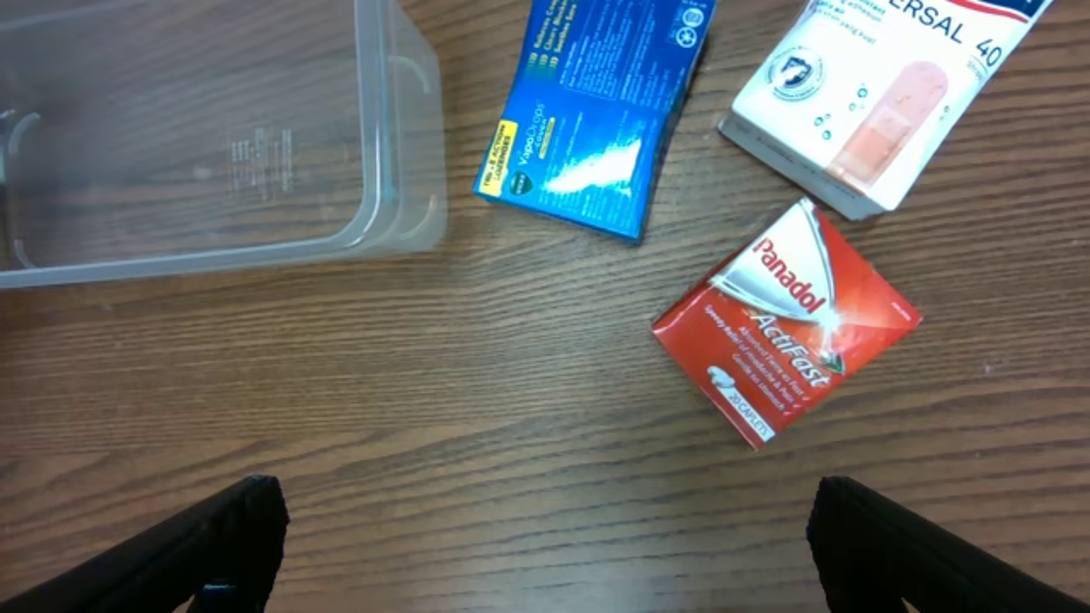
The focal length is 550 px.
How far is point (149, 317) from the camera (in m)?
0.332
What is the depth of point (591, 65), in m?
0.247
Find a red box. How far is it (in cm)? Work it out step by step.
Location: (787, 324)
Edges: (703, 391), (862, 259)
Span in the image = sqrt((862 - 703)^2 + (391 - 259)^2) = 207 px
Real span: about 8.6 cm
Depth = focal length * real span / span in the image = 550 * 8.6 / 207 = 22.9 cm
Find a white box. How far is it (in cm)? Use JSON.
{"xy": [886, 85], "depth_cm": 21.5}
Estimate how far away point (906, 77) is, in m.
0.214
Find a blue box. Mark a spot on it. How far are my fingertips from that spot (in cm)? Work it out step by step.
Where the fingertips would meet: pixel (538, 507), depth: about 9.5 cm
Blue box: pixel (596, 120), depth: about 24.6 cm
Forward = object depth - fingertip depth = 24.6 - 9.5 = 15.1 cm
Right of the fingertips: about 2.6 cm
Down from the fingertips: about -11.7 cm
Distance = sqrt(forward^2 + right^2 + down^2) = sqrt(15.1^2 + 2.6^2 + (-11.7)^2) = 19.3 cm
